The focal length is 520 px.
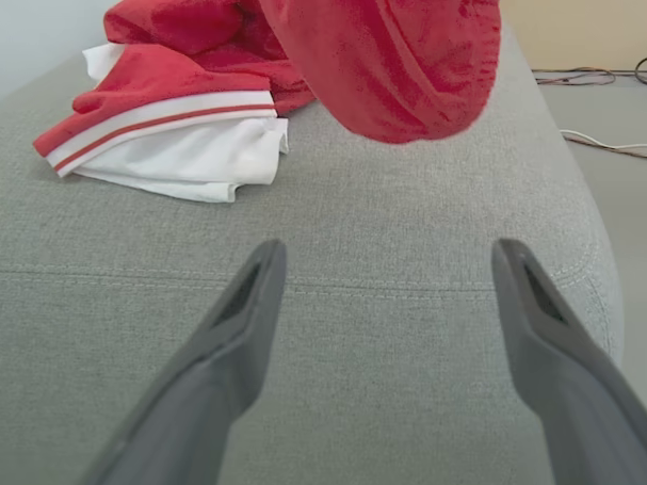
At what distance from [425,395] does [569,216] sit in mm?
153

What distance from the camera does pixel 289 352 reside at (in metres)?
0.308

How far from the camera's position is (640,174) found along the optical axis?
3.195ft

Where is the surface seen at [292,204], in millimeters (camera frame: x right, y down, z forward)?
(-19, -24, 335)

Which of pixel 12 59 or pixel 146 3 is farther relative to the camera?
pixel 12 59

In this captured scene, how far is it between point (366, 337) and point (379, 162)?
0.408ft

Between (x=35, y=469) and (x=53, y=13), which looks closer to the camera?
(x=35, y=469)

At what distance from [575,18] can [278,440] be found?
54.33 inches

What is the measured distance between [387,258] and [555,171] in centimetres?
15.6

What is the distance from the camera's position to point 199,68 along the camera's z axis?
1.127ft

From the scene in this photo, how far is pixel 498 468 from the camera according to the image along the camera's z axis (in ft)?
1.075

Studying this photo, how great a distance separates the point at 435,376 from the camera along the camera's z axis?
0.302 meters

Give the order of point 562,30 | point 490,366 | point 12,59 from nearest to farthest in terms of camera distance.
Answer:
point 490,366 → point 12,59 → point 562,30

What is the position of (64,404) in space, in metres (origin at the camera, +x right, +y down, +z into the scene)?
(-0.158, 0.100, 0.334)

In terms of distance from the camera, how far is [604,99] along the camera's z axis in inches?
49.07

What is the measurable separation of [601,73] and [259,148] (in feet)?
4.423

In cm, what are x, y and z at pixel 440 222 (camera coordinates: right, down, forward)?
(7.4, -1.3, 32.3)

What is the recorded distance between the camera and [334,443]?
12.82 inches

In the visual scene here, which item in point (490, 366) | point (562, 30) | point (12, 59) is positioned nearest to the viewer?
point (490, 366)

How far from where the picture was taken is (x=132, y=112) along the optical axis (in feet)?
1.096

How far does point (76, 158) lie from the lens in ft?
1.146

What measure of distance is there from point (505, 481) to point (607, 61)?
1371 millimetres

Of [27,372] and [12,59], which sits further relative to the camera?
[12,59]
